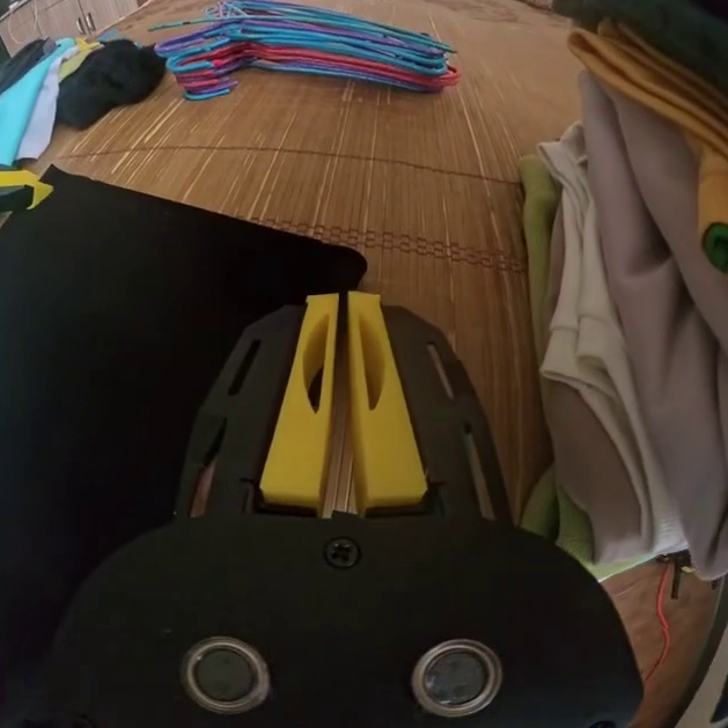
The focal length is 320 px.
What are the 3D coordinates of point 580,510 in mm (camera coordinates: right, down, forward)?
(108, 78, 139)

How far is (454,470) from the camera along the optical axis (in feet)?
0.228

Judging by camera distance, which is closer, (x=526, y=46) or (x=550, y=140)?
(x=550, y=140)

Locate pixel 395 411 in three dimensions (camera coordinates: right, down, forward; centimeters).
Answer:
(0.8, 1.2, 8.0)

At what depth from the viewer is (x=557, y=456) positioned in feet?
0.524

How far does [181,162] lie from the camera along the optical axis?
9.84 inches

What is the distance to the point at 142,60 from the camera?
259 millimetres

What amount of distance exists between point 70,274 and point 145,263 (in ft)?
0.238

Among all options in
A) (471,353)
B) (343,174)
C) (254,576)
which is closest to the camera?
(254,576)

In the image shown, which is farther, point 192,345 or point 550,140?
point 550,140

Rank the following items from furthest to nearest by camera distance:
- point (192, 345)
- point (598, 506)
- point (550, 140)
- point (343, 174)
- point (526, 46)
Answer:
point (526, 46), point (550, 140), point (343, 174), point (192, 345), point (598, 506)

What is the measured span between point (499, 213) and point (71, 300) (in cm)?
36.0

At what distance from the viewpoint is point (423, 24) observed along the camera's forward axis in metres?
0.445

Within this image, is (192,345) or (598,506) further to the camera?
(192,345)

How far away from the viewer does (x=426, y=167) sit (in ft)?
0.881

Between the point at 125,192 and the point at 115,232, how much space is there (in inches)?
2.19

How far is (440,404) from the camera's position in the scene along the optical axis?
0.081 m

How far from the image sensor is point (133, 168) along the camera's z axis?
245 mm

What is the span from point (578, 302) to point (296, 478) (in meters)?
0.171

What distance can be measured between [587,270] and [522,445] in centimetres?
11.2

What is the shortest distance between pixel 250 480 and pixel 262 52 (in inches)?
19.98

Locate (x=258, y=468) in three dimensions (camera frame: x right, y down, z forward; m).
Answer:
(-0.022, 0.023, 0.067)

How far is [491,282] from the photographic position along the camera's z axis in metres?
0.231
